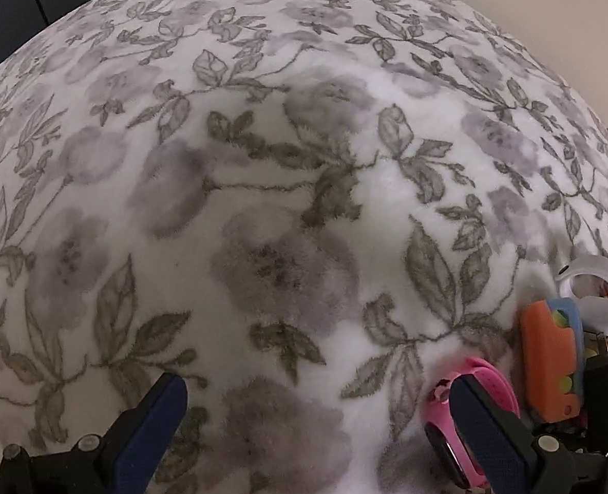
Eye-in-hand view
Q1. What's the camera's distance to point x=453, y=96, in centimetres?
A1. Approx. 20.2 cm.

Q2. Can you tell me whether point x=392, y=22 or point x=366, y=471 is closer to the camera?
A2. Point x=366, y=471.

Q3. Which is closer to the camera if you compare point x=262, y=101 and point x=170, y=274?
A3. Point x=170, y=274.

